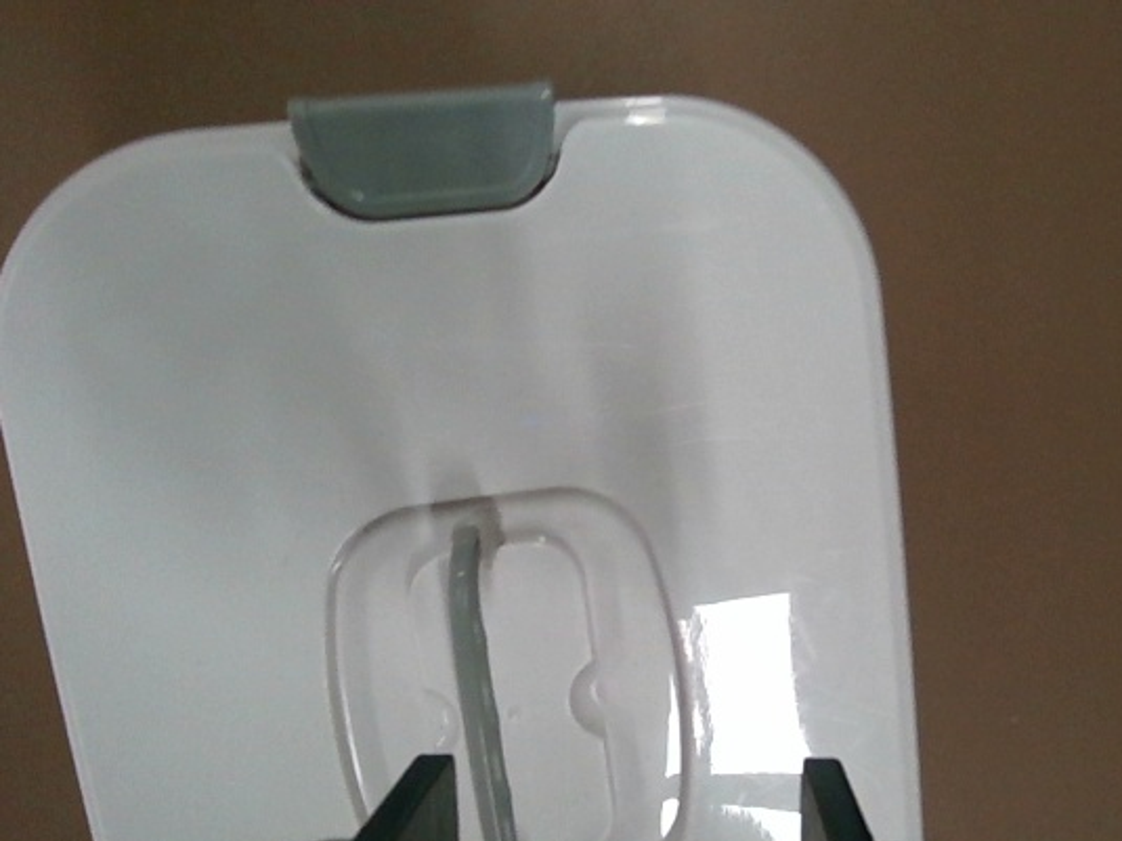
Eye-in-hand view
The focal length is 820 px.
From this view, does the grey side clip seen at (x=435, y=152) appear wider than 50 millimetres? Answer in JSON.
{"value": false}
In the image, to move the lid to the grey side clip, is the direction down or up? Answer in JSON.
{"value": "up"}
